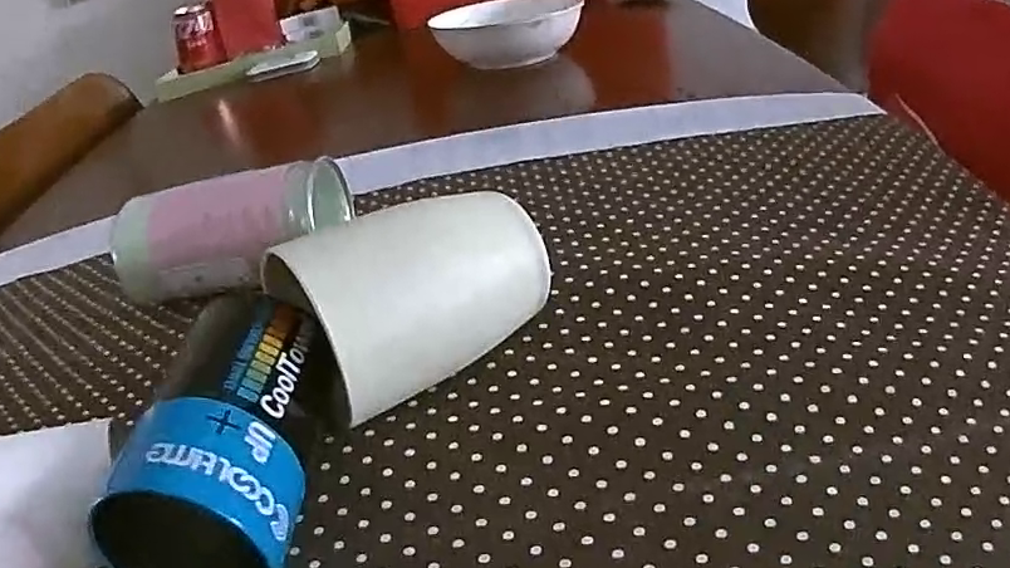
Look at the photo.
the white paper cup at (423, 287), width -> approx. 7.2 cm
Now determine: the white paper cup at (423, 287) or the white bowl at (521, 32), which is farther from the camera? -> the white bowl
